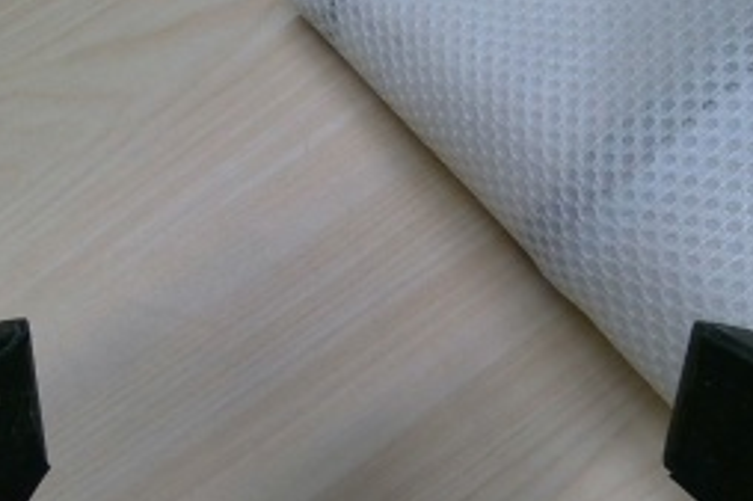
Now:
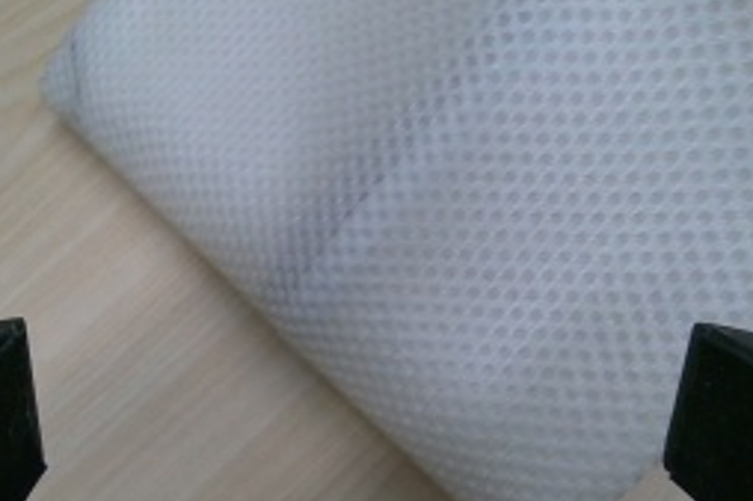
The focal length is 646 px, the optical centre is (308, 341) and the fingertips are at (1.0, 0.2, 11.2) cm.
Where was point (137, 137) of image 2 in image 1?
[407, 41]
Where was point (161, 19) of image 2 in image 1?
out of view
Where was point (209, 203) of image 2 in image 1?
[485, 117]
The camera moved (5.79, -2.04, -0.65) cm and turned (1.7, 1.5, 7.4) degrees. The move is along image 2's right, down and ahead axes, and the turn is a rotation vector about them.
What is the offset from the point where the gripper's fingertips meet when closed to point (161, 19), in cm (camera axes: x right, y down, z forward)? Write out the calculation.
Same point in image 1: out of view, so can't triangulate
Depth by eye: about 19.1 cm
Right of the camera = (x - centre x) * depth / focal length = (161 - 308) * 19.1 / 646 = -4.3 cm
Down from the camera = (y - centre y) * depth / focal length = (19 - 341) * 19.1 / 646 = -9.5 cm
From the fingertips = (right, down, depth) - fingertips = (-4.3, -9.5, 19.1) - (1.0, 0.2, 11.2) = (-5.3, -9.7, 7.9) cm
Between the fingers? no
